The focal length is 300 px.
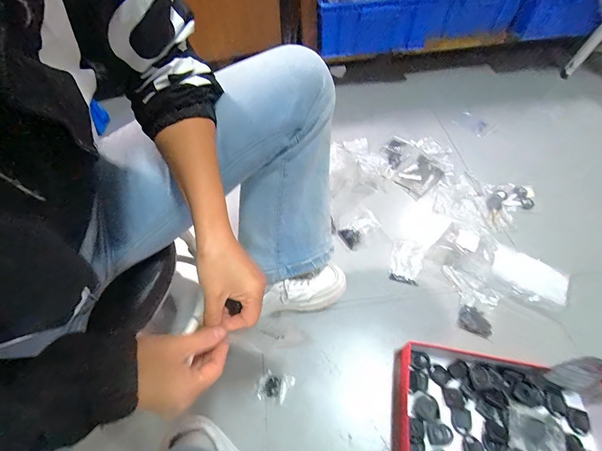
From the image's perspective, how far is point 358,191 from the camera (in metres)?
0.772

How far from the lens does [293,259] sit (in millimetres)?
516

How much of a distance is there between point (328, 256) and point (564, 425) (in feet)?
1.568

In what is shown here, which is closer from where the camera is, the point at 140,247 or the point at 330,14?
the point at 140,247

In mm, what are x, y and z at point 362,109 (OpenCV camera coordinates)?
(259, -487, 1260)

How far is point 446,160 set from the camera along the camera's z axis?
32.29 inches

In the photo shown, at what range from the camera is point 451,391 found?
0.520 metres

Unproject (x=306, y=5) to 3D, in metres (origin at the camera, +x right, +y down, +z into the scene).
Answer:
(0.015, -0.602, 0.819)

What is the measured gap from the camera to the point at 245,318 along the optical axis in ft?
1.020

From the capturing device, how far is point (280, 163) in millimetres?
396

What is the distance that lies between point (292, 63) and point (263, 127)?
3.34 inches

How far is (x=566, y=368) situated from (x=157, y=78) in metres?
0.689

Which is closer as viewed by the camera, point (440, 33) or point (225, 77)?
point (225, 77)

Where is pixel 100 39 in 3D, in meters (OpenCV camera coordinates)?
(-0.162, -0.151, 0.243)

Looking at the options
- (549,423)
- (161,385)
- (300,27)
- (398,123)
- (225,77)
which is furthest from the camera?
(398,123)

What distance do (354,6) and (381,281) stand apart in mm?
734

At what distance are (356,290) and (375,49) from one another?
820 mm

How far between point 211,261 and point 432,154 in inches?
29.66

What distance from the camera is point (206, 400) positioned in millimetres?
517

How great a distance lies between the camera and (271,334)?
1.905 ft

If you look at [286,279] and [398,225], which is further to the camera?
[398,225]

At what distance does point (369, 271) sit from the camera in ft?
2.176

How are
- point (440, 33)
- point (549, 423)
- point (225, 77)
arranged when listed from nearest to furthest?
point (225, 77)
point (549, 423)
point (440, 33)
